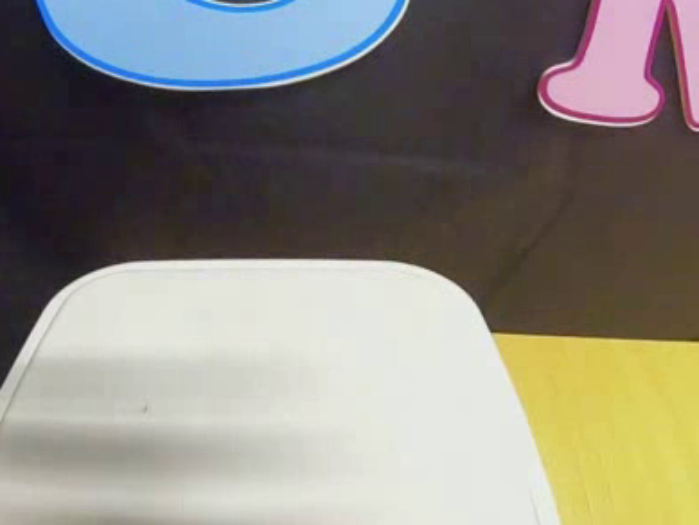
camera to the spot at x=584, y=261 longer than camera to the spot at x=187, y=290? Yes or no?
Yes

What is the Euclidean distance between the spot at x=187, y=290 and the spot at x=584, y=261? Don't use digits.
Four hundred sixty millimetres

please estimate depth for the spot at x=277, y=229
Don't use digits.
Five hundred forty-six millimetres

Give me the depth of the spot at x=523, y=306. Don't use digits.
Six hundred forty-one millimetres

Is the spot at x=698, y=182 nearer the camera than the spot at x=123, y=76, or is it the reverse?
The spot at x=123, y=76

